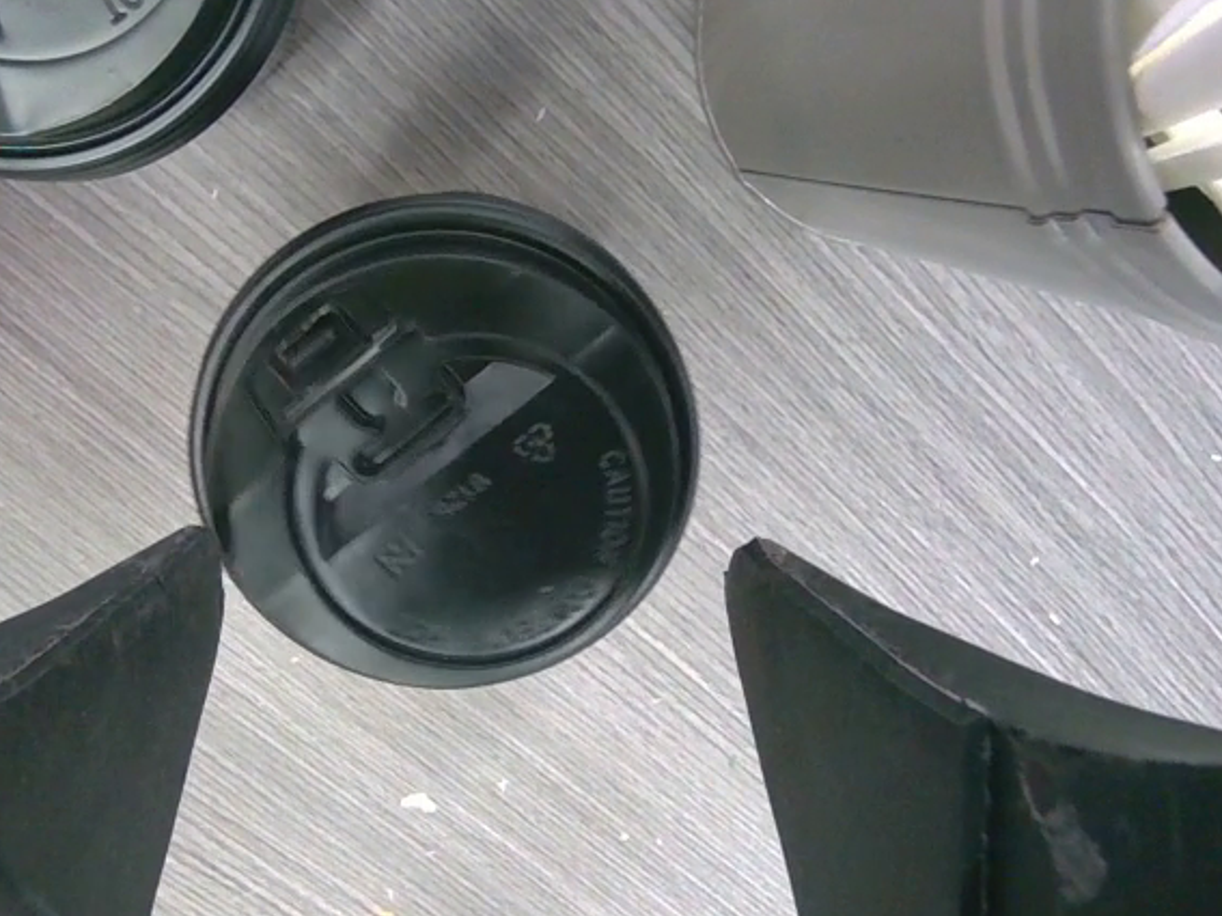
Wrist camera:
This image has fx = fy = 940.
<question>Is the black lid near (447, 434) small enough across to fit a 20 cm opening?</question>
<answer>Yep</answer>
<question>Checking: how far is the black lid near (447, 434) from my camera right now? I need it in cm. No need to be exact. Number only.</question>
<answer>15</answer>
